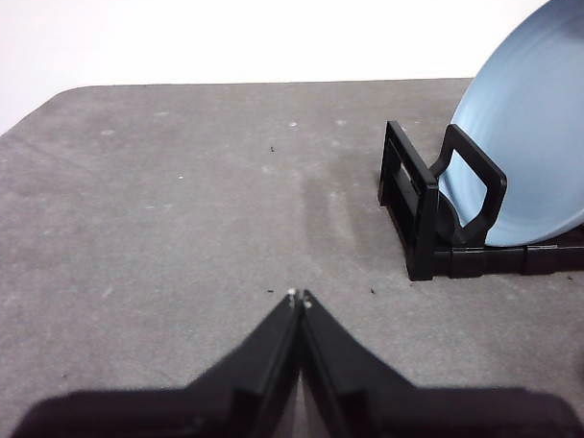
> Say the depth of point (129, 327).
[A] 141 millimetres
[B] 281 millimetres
[B] 281 millimetres
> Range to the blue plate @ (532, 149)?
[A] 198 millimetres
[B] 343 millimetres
[B] 343 millimetres
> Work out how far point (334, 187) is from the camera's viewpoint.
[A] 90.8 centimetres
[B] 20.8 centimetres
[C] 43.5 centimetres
[C] 43.5 centimetres
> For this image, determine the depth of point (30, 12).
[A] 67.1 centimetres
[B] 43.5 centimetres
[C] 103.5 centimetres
[A] 67.1 centimetres
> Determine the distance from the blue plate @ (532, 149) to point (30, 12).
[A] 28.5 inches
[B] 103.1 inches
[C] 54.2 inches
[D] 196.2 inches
[A] 28.5 inches
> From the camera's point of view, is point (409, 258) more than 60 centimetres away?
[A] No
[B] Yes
[A] No
